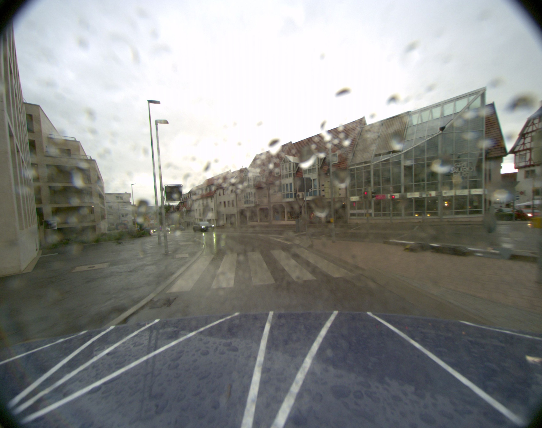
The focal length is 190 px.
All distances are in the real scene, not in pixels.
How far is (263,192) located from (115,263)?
25.9 m

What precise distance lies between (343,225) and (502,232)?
38.2ft

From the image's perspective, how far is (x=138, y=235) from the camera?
23045 mm

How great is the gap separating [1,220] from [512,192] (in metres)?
36.7

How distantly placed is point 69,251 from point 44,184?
18.2 meters

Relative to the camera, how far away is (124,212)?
61.6m

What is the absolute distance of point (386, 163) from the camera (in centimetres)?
1890

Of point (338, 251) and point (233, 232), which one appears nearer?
point (338, 251)

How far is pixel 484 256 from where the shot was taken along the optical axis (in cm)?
535

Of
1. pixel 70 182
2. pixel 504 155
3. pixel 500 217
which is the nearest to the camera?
pixel 504 155

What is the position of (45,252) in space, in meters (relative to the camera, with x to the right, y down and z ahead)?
(-18.90, 3.04, 15.90)

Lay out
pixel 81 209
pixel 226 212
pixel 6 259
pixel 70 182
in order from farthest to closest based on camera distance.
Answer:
1. pixel 226 212
2. pixel 81 209
3. pixel 70 182
4. pixel 6 259

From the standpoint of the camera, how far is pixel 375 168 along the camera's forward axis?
1957cm

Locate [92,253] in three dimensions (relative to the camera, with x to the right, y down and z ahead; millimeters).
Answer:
(-11482, 2391, 12153)

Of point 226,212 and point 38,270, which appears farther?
point 226,212

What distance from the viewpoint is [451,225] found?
50.0 ft

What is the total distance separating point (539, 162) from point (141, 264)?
10.9 metres

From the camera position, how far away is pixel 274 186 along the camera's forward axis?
99.9ft

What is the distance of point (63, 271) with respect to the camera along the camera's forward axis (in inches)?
259

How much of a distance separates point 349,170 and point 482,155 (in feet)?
35.5

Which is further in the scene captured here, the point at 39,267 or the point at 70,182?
the point at 70,182

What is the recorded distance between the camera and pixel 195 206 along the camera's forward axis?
58912 millimetres

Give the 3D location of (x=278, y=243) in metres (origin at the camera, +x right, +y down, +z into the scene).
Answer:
(0.37, 1.57, 11.04)
